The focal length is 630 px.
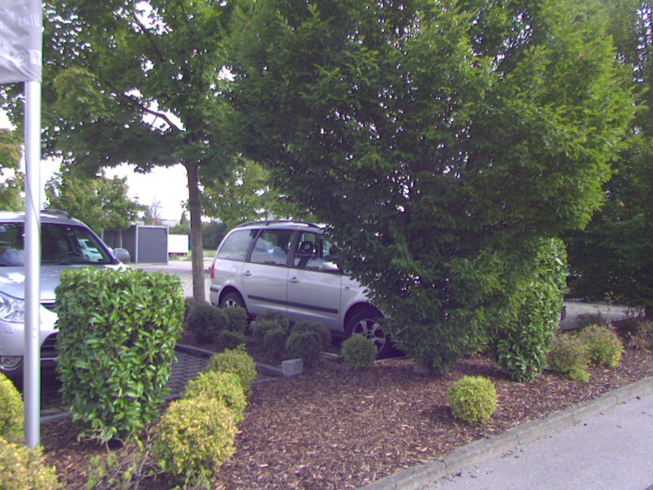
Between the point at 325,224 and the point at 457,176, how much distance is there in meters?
1.61

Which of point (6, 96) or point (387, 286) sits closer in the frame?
point (387, 286)

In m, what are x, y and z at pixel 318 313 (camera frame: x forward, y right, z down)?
(8.65, -0.13, 0.90)

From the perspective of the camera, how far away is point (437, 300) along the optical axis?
5512 mm

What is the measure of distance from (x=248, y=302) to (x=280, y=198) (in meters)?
4.33

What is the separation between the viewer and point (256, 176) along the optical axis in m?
5.41

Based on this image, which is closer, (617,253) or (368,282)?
(368,282)

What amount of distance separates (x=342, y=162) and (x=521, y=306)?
257 cm

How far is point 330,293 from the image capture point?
27.8 ft

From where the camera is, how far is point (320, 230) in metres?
5.70

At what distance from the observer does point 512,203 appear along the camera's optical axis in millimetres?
5318

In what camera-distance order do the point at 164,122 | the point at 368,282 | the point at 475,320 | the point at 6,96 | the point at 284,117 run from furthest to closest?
the point at 164,122 → the point at 6,96 → the point at 368,282 → the point at 475,320 → the point at 284,117

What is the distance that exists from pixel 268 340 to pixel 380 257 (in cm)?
241

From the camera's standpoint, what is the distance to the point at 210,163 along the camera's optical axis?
841cm

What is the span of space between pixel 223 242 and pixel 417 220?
18.7ft

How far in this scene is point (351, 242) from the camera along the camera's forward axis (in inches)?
217

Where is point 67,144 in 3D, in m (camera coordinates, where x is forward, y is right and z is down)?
(7.75, -3.33, -1.25)

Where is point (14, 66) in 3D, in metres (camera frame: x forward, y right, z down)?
(3.51, -1.83, -1.01)

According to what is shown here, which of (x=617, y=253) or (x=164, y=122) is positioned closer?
(x=164, y=122)

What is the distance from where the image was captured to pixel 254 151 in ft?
18.3

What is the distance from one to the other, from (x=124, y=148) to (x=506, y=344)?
5.36m

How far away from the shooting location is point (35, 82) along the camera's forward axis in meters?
3.48

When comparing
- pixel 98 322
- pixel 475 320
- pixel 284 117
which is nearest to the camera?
pixel 98 322
